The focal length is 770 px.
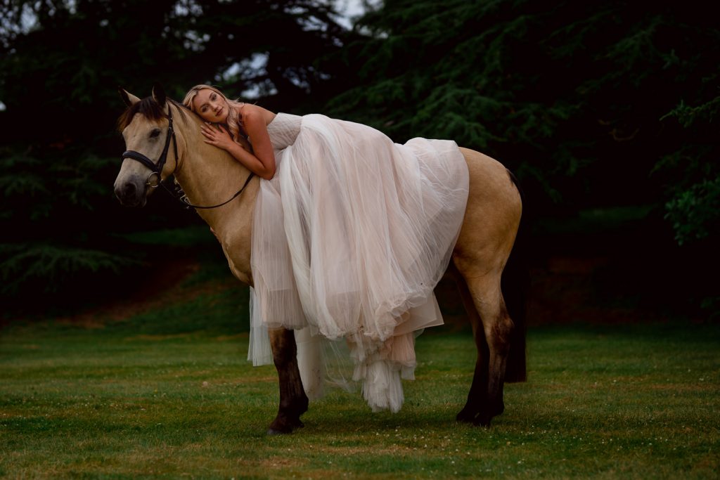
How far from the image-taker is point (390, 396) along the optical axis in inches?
256

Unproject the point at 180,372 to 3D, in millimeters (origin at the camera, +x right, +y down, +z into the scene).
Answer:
(-2868, 2110, 12305)

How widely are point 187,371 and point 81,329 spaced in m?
10.8

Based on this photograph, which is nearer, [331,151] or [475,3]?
[331,151]

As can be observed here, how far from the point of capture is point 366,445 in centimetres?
609

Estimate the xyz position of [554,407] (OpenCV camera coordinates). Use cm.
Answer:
(198, 171, 784)

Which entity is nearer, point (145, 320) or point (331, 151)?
point (331, 151)

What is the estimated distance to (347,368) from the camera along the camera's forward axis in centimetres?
691

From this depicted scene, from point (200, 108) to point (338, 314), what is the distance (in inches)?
90.2

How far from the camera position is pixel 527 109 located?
57.4 feet

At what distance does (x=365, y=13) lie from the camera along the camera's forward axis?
21562 millimetres

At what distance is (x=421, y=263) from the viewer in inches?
259

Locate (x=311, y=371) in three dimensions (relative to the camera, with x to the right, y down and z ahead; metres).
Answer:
(-0.44, 1.19, 7.00)

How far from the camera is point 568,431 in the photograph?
6477 mm

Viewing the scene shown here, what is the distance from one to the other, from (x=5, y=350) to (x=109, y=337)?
309cm

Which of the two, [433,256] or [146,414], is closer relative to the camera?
[433,256]

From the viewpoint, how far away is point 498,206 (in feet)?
23.1

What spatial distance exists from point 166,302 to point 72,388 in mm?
13176

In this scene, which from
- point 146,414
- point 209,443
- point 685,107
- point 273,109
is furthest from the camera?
point 273,109

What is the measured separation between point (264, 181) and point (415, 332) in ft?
6.21

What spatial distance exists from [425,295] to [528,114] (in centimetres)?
1192

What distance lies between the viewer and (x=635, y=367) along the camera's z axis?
1126cm

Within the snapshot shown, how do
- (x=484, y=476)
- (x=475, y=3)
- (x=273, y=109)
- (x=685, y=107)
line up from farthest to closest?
(x=273, y=109)
(x=475, y=3)
(x=685, y=107)
(x=484, y=476)
